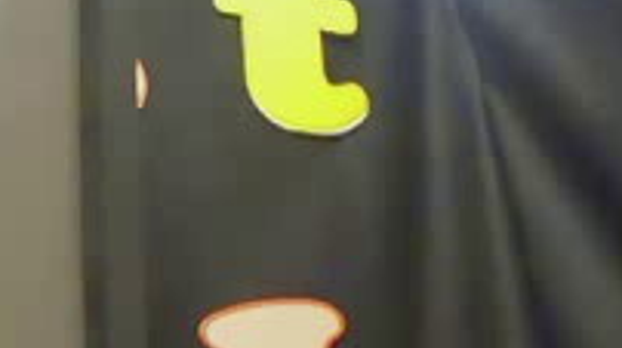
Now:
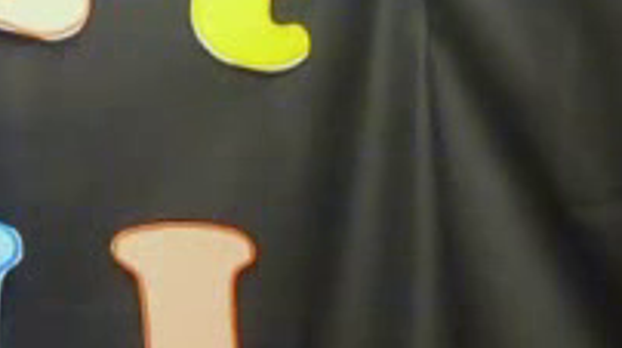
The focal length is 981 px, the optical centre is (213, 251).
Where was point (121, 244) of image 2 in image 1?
[211, 329]
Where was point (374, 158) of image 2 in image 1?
[446, 214]
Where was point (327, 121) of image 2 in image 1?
[396, 180]
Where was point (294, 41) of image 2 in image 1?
[352, 101]
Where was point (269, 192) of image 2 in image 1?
[348, 259]
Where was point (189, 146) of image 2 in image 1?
[262, 218]
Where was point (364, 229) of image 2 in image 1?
[447, 289]
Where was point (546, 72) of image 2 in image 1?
[617, 111]
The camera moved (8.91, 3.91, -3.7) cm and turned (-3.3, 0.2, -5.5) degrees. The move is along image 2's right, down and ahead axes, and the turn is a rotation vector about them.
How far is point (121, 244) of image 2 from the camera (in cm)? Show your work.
Match in image 1: (211, 329)
Lens distortion: too large to triangulate
Depth by eye ≈ 106.2 cm
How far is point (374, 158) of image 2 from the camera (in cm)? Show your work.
Match in image 1: (446, 214)
Lens distortion: too large to triangulate
Depth by eye ≈ 120.4 cm
